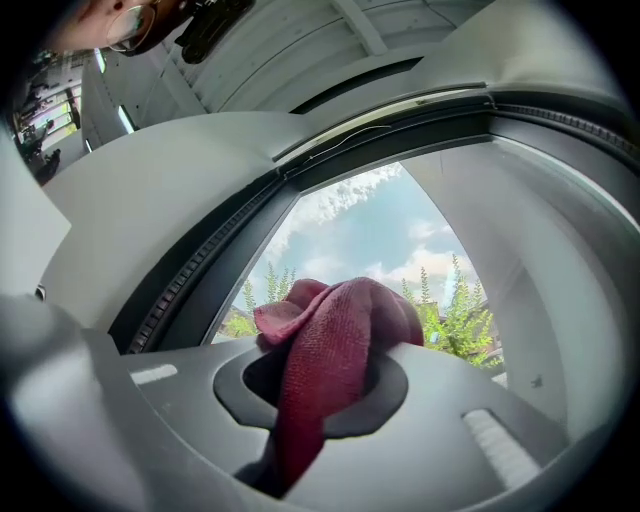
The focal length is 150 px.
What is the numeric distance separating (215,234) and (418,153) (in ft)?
1.828

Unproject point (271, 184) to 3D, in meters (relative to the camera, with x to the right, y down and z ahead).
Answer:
(-0.143, -0.204, 0.414)

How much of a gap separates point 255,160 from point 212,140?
0.491 feet

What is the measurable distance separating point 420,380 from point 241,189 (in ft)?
1.487

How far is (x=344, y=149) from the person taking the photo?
34.5 centimetres

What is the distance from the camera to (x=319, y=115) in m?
0.810

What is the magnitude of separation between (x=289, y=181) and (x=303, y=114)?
0.821 metres

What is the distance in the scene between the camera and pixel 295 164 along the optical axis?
0.432 meters

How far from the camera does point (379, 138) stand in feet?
1.059

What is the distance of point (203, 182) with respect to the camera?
26.4 centimetres

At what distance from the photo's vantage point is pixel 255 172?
1.340 feet

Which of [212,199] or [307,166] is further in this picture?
[307,166]

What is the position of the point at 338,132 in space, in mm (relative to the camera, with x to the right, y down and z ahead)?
(53, -347, 364)

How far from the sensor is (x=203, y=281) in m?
0.204

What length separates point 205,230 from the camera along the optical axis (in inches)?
9.68

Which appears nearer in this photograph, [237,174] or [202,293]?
[202,293]

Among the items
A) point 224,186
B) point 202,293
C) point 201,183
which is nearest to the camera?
point 202,293
